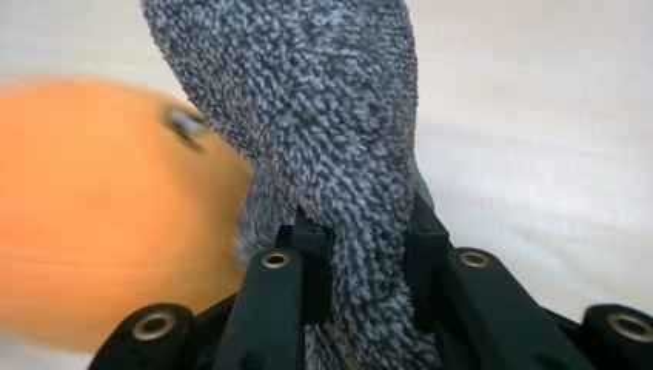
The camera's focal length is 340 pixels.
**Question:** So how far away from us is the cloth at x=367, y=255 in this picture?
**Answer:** Its depth is about 7.4 centimeters.

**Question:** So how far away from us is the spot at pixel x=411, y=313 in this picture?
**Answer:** Its depth is about 7.5 centimeters.

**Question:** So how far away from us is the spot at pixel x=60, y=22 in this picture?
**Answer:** Its depth is about 34.0 centimeters.

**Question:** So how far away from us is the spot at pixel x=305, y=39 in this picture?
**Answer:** Its depth is about 7.7 centimeters.

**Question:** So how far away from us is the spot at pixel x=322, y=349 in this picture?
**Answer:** Its depth is about 8.5 centimeters.

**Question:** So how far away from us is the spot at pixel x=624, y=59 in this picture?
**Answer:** Its depth is about 21.0 centimeters.

